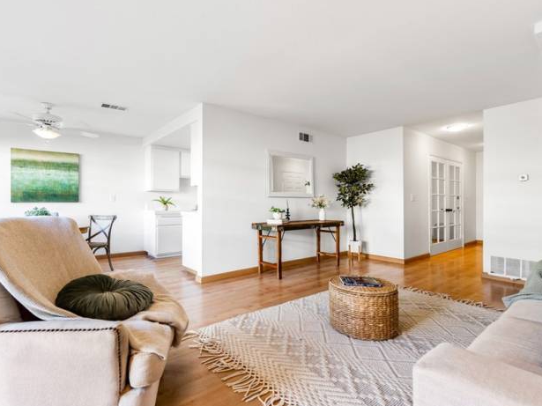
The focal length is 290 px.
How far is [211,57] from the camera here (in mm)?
2530

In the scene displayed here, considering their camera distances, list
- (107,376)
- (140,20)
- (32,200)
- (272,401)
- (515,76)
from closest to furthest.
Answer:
1. (107,376)
2. (272,401)
3. (140,20)
4. (515,76)
5. (32,200)

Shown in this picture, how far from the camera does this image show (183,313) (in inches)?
64.8

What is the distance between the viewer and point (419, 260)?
17.2 feet

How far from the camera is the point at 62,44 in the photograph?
2.19m

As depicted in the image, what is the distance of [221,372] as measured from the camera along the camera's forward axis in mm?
1735

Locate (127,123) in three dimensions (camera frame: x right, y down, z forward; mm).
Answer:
(-2388, -1312, 4568)

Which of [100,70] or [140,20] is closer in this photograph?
[140,20]

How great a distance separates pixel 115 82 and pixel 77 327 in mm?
2776

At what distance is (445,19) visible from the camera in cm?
214

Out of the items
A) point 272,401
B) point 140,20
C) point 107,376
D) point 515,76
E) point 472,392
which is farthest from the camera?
point 515,76

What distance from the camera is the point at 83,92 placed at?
317 cm

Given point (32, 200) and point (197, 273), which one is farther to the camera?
point (32, 200)

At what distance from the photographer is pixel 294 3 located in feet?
6.17

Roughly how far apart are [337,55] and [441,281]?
307cm

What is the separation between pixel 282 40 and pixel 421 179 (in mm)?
4192

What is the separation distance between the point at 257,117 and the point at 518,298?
3.50 m

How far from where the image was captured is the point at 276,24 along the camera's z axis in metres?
2.08

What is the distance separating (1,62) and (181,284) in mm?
2870

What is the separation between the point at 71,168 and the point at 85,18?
12.0 ft

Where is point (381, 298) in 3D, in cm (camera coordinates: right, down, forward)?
(77, 68, 212)

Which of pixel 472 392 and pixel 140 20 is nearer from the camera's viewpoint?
pixel 472 392

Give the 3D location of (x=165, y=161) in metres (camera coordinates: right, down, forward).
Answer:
(-2.11, -0.82, 5.52)
